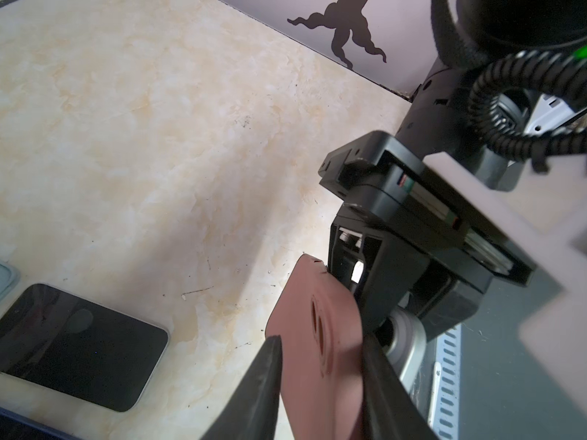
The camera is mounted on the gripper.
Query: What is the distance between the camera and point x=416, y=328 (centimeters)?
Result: 9.5 cm
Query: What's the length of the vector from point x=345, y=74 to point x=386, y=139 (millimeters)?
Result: 522 mm
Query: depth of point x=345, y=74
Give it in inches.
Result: 20.6 in
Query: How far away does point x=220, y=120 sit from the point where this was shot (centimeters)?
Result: 41.3 cm
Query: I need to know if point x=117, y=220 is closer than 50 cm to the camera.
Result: Yes
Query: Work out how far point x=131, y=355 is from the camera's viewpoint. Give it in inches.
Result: 10.7 in
